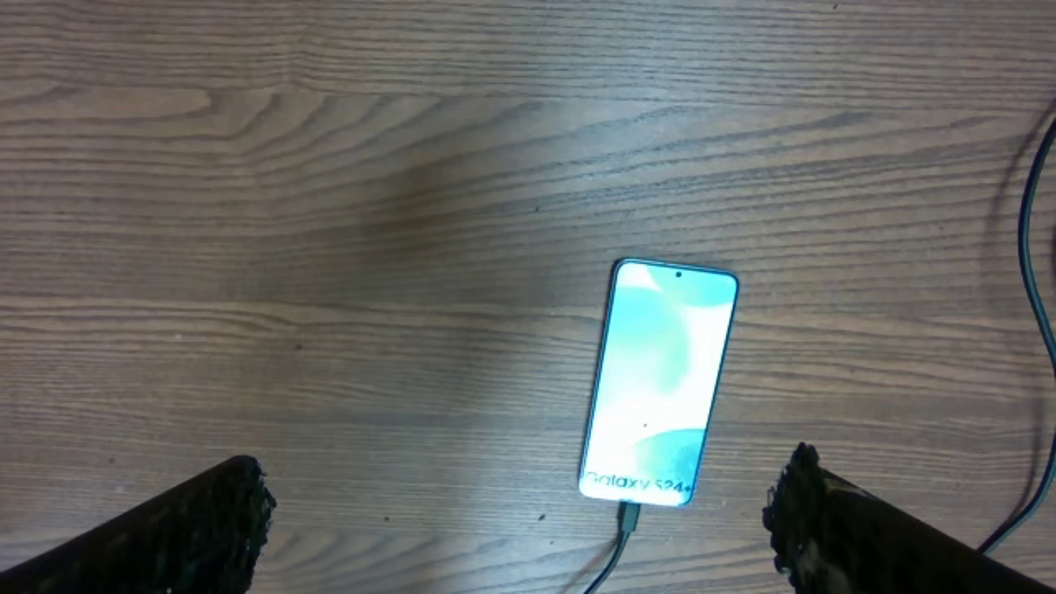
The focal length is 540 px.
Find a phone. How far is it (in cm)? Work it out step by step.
Location: (672, 299)
Opposite edges: (596, 373), (715, 393)
Size in pixels = √((715 - 596)² + (393 - 373)²) = 121 px
Actual size ≈ 7.5 cm
Depth = focal length · actual size / size in pixels = 540 · 7.5 / 121 = 33.5 cm
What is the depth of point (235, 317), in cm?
32.8
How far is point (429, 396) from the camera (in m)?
0.34
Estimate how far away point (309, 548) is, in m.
0.37
